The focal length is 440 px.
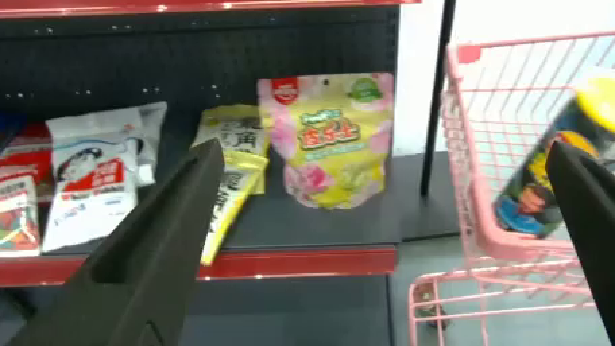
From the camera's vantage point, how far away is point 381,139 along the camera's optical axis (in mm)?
572

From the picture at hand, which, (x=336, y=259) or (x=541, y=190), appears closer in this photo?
(x=541, y=190)

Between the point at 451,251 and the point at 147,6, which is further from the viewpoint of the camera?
the point at 451,251

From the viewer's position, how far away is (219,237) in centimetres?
61.1

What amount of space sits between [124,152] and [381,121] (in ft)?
1.302

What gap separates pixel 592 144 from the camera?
0.330 metres

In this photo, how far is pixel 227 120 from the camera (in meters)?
0.760

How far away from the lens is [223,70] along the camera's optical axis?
0.741m

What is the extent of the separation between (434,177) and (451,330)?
45.1cm

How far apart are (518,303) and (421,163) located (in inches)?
18.65

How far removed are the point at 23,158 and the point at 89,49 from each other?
0.195 m

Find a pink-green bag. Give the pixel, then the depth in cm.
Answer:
(328, 136), 56.7 cm

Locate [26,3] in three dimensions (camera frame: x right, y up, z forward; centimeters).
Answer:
(-19.3, 11.8, 32.2)

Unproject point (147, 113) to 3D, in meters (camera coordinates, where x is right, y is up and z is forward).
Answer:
(-0.268, 0.101, 0.774)

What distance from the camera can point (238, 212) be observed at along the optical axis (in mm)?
660

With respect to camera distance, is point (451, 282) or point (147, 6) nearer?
point (147, 6)

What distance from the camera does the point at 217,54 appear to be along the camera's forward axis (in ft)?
2.350

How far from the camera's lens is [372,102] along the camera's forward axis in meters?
0.544
